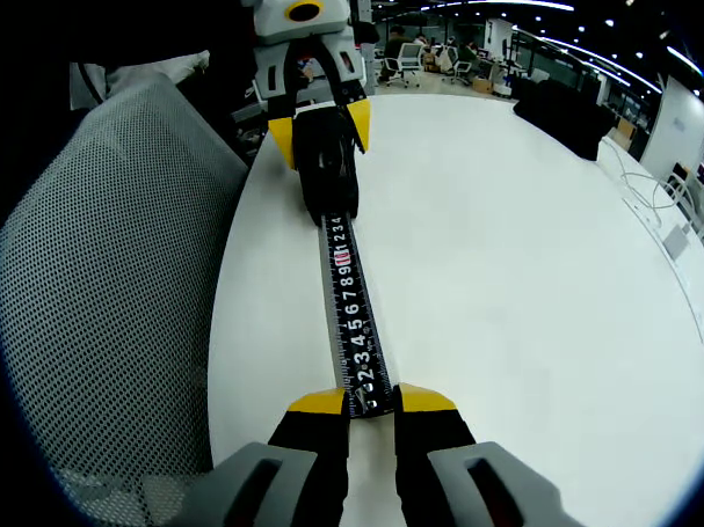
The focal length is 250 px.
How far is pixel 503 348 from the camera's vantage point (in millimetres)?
125

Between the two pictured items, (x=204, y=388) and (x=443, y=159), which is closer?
(x=204, y=388)

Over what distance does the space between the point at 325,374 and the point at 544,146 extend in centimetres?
47.8

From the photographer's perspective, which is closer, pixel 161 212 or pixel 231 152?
pixel 161 212

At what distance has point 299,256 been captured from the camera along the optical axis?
18.8cm

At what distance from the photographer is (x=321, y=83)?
87.3 centimetres

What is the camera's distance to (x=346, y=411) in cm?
8.6

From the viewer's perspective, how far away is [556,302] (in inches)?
5.35

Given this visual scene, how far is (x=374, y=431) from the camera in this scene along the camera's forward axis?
0.354 feet

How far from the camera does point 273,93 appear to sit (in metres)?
0.165

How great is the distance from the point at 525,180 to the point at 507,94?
4.938m

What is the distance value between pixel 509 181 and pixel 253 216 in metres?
0.281

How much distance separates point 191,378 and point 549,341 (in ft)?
0.842

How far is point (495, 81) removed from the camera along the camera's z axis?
302.7 cm

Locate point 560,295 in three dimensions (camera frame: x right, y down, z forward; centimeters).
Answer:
(16.0, 2.3, 13.8)

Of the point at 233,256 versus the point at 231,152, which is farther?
the point at 231,152

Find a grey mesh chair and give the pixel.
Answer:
[100, 278]

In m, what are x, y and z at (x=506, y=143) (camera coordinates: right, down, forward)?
(0.236, -0.192, 0.295)

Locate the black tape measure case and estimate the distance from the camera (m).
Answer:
[329,163], 0.165 m
